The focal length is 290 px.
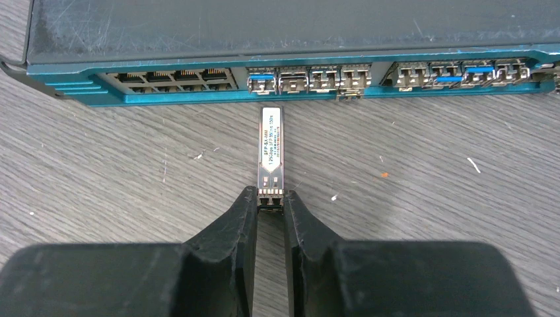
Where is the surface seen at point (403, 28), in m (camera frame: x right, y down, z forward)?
(0.054, -0.056, 0.119)

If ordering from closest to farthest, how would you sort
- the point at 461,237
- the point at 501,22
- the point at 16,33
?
the point at 501,22 < the point at 461,237 < the point at 16,33

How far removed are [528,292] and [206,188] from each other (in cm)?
17.0

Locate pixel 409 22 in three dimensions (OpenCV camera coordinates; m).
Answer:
(0.056, -0.059, 0.120)

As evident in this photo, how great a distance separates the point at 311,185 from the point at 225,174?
4.7 cm

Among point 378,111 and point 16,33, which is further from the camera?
point 16,33

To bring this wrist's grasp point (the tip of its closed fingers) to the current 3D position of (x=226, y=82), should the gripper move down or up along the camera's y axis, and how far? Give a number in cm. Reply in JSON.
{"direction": "up", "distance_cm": 6.0}

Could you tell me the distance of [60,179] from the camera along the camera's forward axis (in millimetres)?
162

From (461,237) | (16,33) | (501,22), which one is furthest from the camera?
(16,33)

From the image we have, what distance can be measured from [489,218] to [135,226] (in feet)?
0.612

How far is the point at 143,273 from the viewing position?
3.3 centimetres

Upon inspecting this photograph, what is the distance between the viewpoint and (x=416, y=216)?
148mm

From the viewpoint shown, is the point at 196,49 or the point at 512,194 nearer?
the point at 196,49

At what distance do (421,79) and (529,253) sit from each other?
104mm

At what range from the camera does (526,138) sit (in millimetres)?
151

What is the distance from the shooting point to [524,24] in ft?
0.383

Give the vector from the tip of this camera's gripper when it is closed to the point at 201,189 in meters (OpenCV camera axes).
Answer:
(-0.038, -0.003, 0.007)

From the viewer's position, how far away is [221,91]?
0.158m

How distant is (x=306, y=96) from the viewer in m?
0.158

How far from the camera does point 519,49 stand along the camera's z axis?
0.379 ft

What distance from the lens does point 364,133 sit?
156 millimetres

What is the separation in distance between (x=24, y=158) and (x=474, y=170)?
0.829 ft

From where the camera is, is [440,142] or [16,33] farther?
[16,33]

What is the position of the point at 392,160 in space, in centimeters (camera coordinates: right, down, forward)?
(6.2, -0.1, 15.3)

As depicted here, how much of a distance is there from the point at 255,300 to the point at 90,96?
0.452 feet

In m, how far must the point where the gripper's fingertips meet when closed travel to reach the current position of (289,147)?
0.029

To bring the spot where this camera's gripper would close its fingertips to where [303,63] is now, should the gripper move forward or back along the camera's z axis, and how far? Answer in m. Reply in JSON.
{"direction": "back", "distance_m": 0.026}
